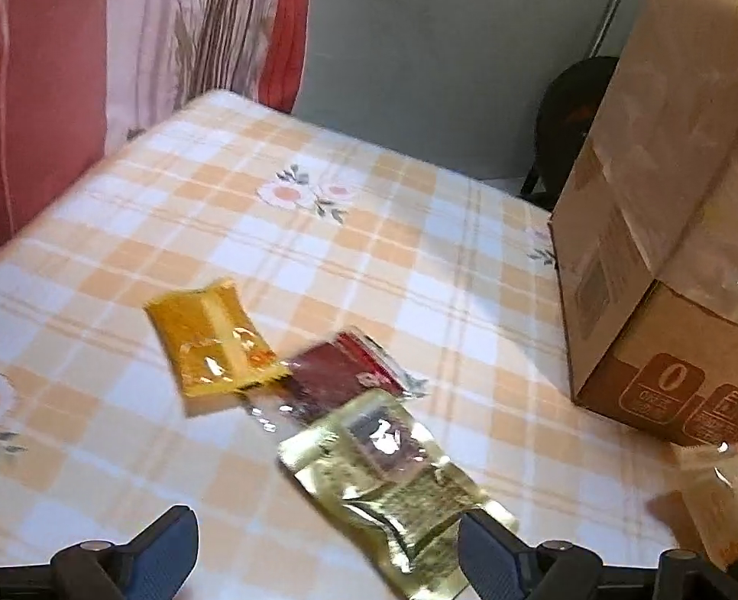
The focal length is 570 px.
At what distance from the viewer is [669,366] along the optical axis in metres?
0.251

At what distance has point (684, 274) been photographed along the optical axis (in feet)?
0.728

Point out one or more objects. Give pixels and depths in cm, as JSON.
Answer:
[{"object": "grey wall", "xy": [454, 17], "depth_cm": 116.2}, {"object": "gold foil packet", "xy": [393, 484], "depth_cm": 21.1}, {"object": "yellow packet", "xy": [208, 342], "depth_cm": 23.3}, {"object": "dark red packet", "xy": [347, 369], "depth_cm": 25.4}]

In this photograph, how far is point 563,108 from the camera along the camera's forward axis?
4.490 feet

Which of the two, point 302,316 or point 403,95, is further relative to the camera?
point 403,95

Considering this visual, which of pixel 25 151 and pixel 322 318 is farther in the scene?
pixel 25 151

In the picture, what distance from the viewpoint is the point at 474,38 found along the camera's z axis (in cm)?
123.5

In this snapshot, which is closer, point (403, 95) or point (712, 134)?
point (712, 134)

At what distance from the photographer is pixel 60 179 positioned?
0.358m

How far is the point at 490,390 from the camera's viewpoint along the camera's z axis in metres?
0.275

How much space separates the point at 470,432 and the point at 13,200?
0.308m

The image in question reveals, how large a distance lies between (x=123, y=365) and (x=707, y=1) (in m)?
0.324

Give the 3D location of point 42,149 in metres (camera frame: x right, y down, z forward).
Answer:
(-0.211, -0.107, 0.325)

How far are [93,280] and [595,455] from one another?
0.867 ft

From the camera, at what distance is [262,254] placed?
0.309 metres

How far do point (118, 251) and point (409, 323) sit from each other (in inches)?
6.24

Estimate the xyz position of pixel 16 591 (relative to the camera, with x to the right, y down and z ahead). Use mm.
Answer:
(-61, 49, 75)

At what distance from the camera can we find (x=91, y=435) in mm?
198
